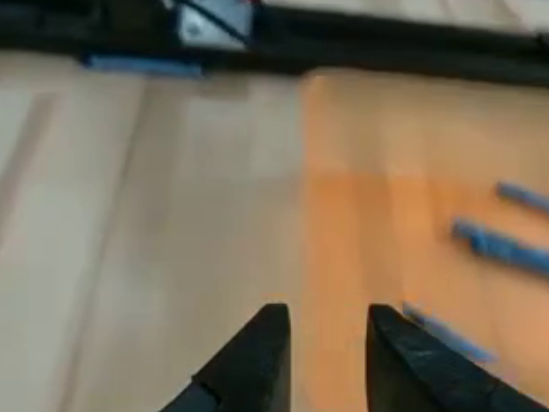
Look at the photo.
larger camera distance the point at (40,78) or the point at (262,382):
The point at (40,78).
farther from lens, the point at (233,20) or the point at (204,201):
The point at (233,20).
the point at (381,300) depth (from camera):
0.313 m.
